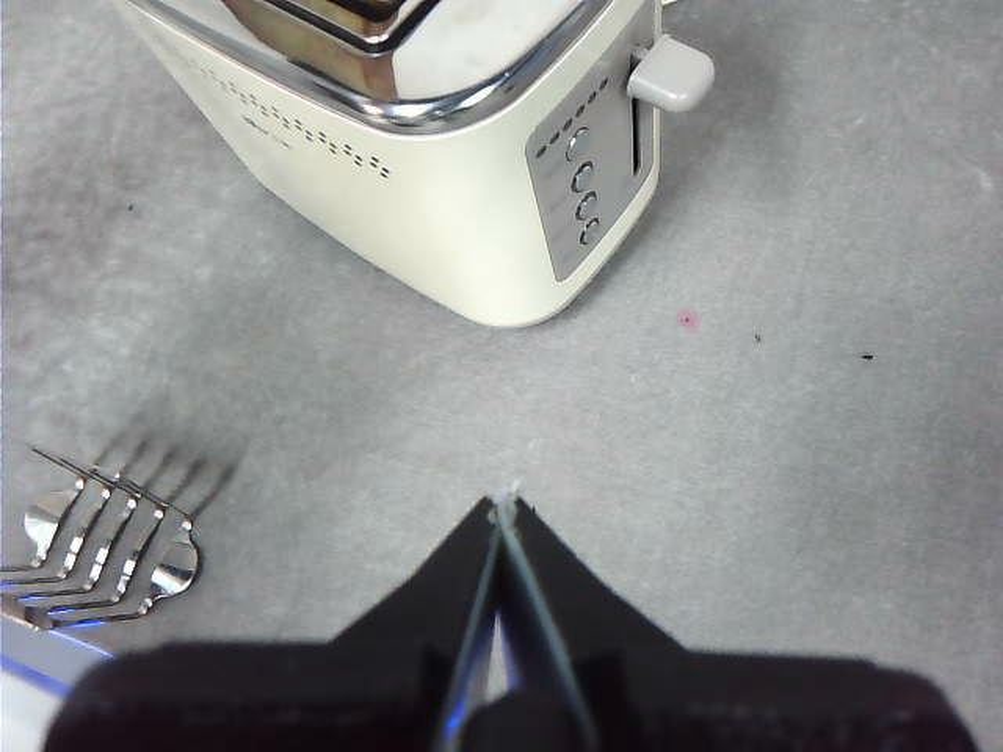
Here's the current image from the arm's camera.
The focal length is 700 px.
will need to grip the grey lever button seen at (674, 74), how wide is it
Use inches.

1.2 inches.

